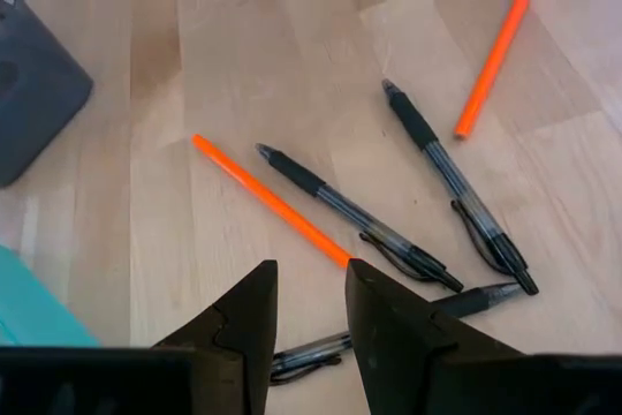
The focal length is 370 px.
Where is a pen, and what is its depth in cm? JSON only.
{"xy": [492, 242], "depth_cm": 17.7}
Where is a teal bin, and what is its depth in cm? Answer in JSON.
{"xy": [6, 309], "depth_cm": 18.7}
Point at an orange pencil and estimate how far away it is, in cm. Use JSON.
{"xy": [278, 205], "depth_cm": 22.0}
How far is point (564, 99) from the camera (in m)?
0.200
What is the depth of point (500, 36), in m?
0.221
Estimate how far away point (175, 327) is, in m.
0.216
